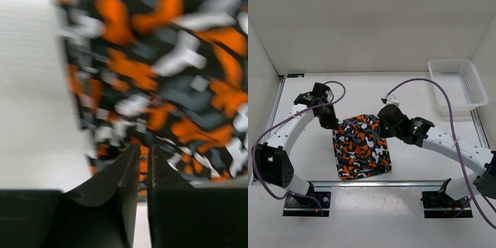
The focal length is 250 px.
Is the whole folded shorts at <196, 61> right of the gripper or left of it?
Right.
Distance the end effector must still advance to draw even with the whole folded shorts at <196, 61>? (Unit: inches)
~3.8 inches.
